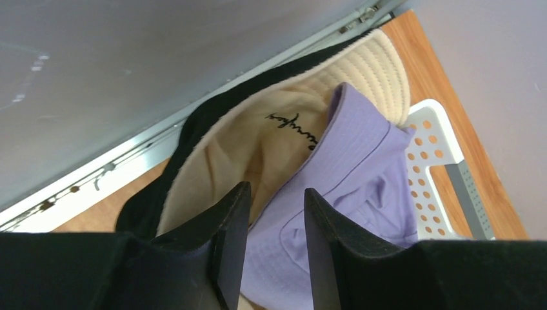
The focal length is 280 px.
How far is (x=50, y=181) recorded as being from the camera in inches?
9.64

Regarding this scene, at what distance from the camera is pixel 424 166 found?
0.911ft

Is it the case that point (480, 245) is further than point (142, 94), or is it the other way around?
point (142, 94)

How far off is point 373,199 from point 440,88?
0.189m

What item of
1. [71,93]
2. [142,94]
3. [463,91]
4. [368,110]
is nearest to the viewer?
[71,93]

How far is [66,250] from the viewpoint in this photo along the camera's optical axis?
3.4 cm

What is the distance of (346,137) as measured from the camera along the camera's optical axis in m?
0.160

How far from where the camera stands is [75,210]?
10.15 inches

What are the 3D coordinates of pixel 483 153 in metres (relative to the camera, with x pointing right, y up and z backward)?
(0.281, 0.006, -0.378)

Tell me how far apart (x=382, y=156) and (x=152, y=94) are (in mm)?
169

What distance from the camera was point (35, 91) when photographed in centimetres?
11.7

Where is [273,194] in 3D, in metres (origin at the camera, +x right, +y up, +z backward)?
(-0.003, -0.021, -0.162)

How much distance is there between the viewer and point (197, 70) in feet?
0.701

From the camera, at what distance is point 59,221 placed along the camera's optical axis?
253 millimetres

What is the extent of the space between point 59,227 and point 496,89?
0.462 m

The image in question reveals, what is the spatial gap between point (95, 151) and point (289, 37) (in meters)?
0.215

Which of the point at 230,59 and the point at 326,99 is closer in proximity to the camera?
the point at 326,99
